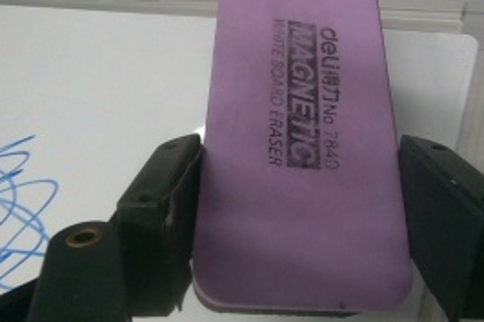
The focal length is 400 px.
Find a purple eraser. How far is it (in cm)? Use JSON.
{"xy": [301, 241], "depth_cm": 8.7}
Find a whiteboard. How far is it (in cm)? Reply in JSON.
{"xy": [33, 97], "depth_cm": 23.6}
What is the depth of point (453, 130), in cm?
14.6
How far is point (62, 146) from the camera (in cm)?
20.9
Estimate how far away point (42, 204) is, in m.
0.194
